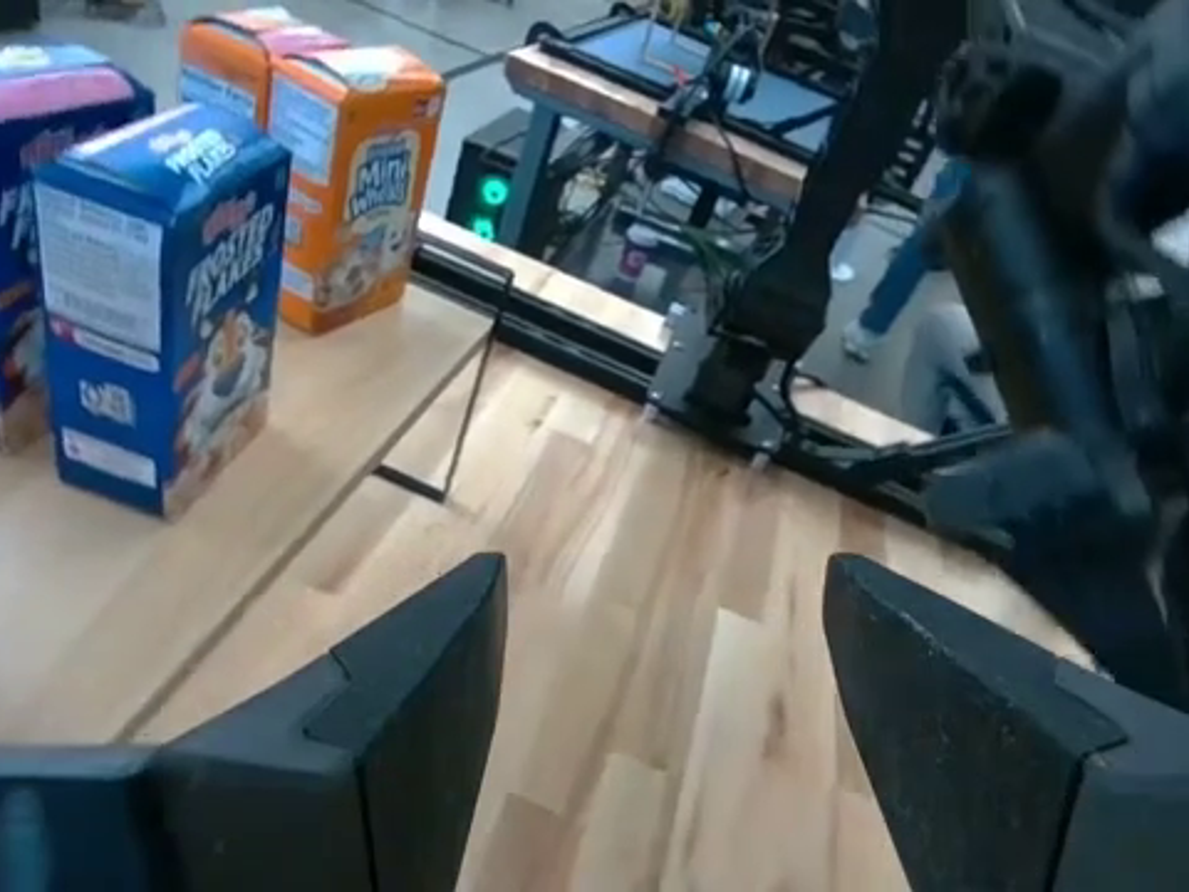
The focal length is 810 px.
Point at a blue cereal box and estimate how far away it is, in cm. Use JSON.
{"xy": [162, 199], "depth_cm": 22.1}
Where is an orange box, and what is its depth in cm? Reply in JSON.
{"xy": [234, 40], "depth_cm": 33.6}
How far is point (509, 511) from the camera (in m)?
0.57
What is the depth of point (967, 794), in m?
0.07
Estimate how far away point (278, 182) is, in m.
0.28
